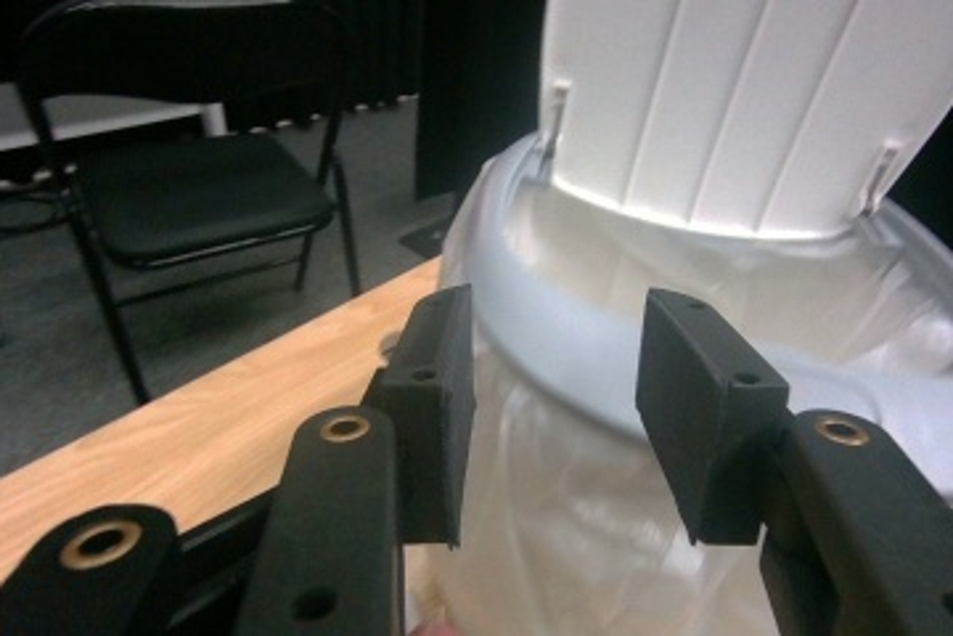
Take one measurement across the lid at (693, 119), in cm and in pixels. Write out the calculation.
True size ≈ 16.3 cm
Opposite edges: (544, 119), (941, 119)
Size in pixels = 941 - 544 = 397 px
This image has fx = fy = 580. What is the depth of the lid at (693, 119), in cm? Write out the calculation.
Distance = focal length · true size / size in pixels = 580 · 16.3 / 397 = 23.8 cm
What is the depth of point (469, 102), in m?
1.368
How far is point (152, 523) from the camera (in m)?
0.057
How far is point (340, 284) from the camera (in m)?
1.534
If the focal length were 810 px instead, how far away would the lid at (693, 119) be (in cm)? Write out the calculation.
Distance = focal length · true size / size in pixels = 810 · 16.3 / 397 = 33.3 cm
